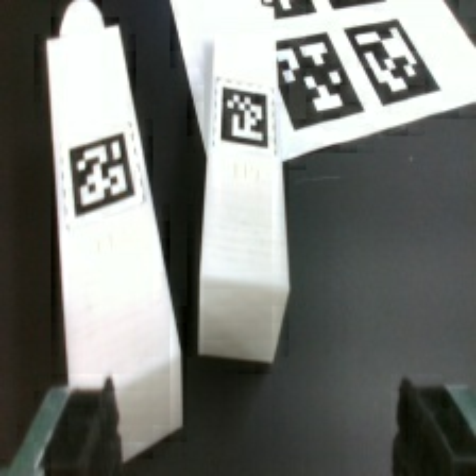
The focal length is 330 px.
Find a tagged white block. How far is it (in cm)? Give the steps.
Position in the image: (120, 324)
Opposite edges: (61, 232), (154, 225)
Size in pixels = sqrt((154 - 61)^2 + (232 - 225)^2) = 93 px
Physical size: about 3.0 cm
Depth = focal length * physical size / size in pixels = 330 * 3.0 / 93 = 10.6 cm
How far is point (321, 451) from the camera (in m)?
0.125
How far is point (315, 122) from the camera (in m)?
0.194
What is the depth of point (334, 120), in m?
0.196
